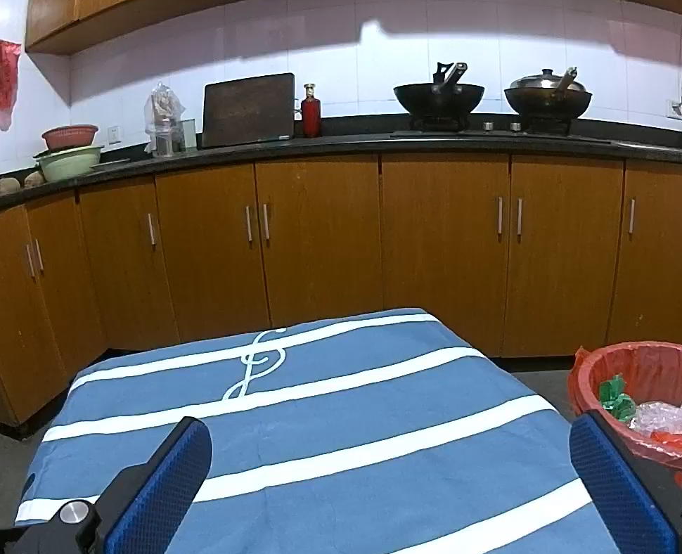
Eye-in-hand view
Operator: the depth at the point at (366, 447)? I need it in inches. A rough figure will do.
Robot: 15
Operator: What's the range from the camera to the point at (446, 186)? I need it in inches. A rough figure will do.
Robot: 48
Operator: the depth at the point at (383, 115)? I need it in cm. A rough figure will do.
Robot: 169
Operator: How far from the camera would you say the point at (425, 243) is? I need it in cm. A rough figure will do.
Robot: 127
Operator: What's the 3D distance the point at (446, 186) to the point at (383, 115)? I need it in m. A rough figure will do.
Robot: 0.64
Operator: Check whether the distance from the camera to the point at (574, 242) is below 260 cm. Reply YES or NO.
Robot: YES
